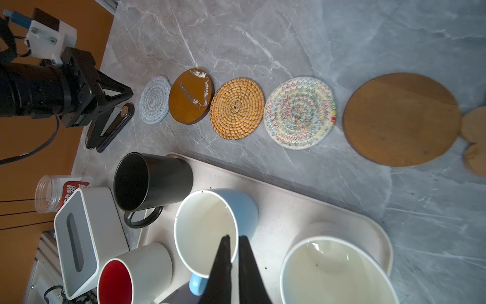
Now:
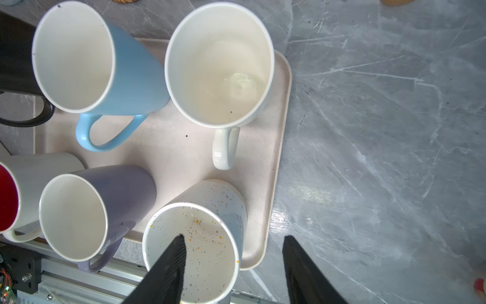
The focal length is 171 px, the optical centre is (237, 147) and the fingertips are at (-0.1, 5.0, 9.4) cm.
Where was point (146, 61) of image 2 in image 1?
[246, 209]
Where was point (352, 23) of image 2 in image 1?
[473, 208]
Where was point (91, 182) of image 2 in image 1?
out of view
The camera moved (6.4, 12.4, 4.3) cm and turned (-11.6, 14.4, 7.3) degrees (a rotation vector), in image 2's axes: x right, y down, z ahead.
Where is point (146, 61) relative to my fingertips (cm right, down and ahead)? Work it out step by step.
Same point in image 1: (246, 209)
Lens distortion: small, but non-square pixels can throw off triangulation
Depth ≈ 17.9 cm
Right of the camera ≈ -9.5 cm
Down from the camera ≈ -8.3 cm
Offset = (right, down, depth) − fingertips = (-9.5, -8.3, 17.9) − (-0.1, 5.0, 9.4) = (-9.4, -13.3, 8.5) cm
Would the fingertips close on that exact spot? no
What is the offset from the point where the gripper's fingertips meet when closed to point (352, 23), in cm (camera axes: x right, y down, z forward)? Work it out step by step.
Same point in image 1: (473, 208)
Lens distortion: small, but non-square pixels can throw off triangulation
Depth ≈ 19.9 cm
Right of the camera ≈ 13.5 cm
Down from the camera ≈ -13.5 cm
Offset = (right, down, depth) − fingertips = (13.5, -13.5, 19.9) − (-0.1, 5.0, 9.4) = (13.6, -18.5, 10.5) cm
Would the fingertips close on that exact spot? no
